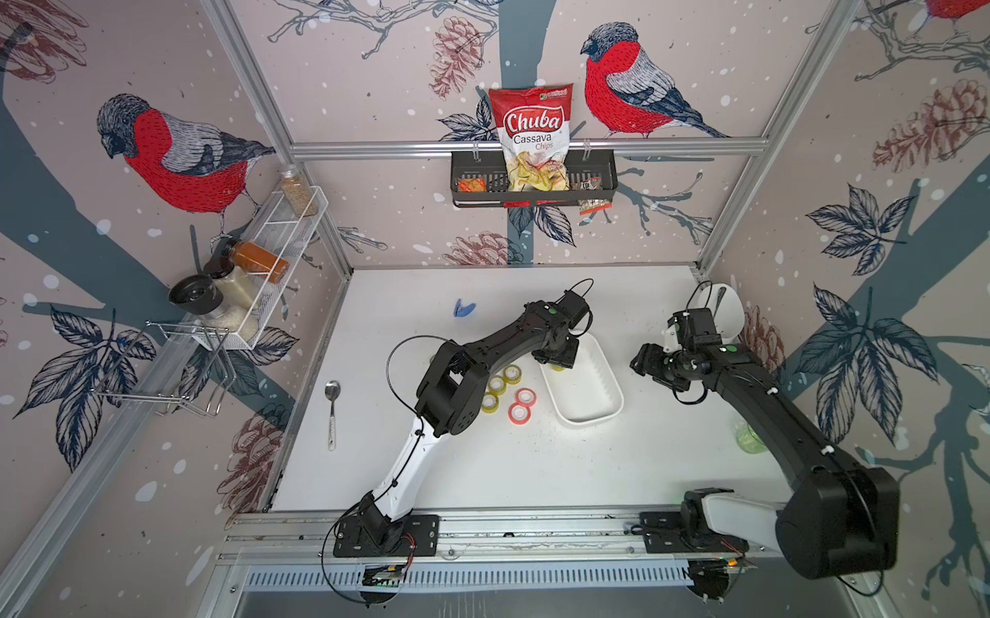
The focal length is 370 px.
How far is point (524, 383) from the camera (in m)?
0.956
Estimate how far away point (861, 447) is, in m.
0.731
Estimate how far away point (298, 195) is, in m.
0.865
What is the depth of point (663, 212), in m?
1.152
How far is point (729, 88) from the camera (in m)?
0.860
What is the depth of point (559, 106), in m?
0.813
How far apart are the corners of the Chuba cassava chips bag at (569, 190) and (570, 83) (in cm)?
22.4
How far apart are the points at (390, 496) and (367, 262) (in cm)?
81.5
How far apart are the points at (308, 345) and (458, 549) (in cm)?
69.2
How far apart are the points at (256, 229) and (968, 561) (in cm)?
137.8
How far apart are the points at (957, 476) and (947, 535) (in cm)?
10.3
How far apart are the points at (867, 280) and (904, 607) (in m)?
0.591
